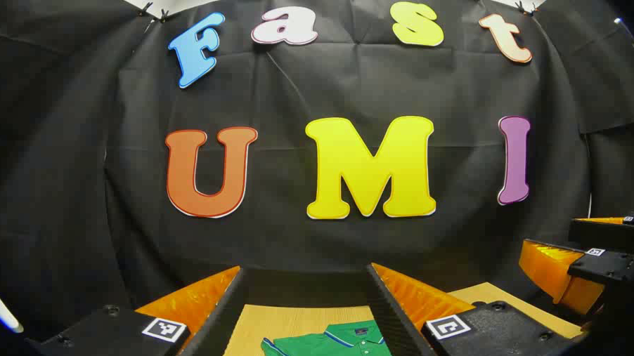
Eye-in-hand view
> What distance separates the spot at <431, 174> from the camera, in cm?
The camera is 50.9 cm from the spot at <431, 174>.
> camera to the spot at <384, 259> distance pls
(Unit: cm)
Approximately 51.4 cm.
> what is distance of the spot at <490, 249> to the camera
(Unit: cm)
Estimated at 52.0 cm.
